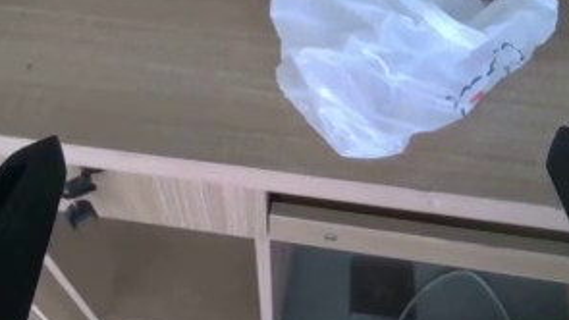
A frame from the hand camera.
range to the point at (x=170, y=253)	101.9cm
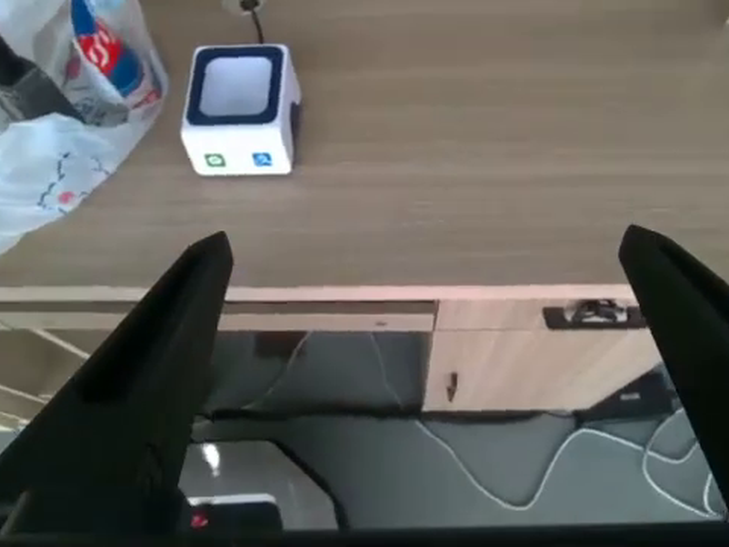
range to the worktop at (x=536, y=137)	50.5cm
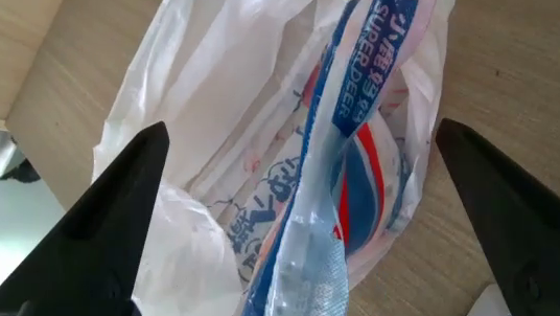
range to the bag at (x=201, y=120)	28.9cm
